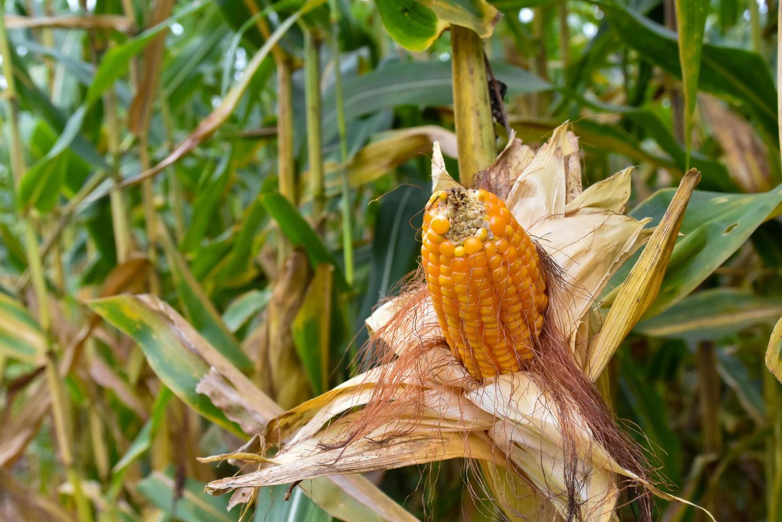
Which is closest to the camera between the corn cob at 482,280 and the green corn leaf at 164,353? Going with the corn cob.
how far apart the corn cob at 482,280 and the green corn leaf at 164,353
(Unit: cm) 24.0 centimeters or so.
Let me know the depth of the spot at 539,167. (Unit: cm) Roughly 37.1 centimeters from the viewpoint.
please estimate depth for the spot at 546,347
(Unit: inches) Around 13.9 inches.
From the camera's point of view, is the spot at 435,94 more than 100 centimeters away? Nope.
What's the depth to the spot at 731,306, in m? Estimated at 0.588 meters.
